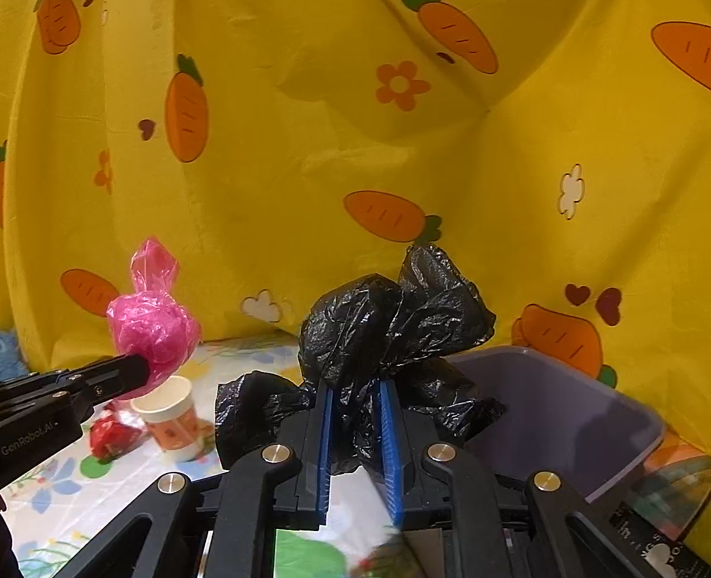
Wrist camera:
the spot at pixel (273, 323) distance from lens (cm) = 52.2
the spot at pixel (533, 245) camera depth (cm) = 44.6
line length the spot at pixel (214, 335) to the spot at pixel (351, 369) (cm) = 49.3
